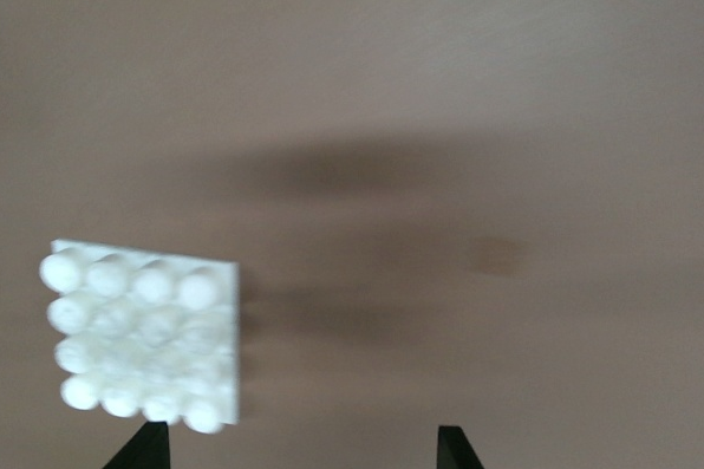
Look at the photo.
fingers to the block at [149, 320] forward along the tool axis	130 mm
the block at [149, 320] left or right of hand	left
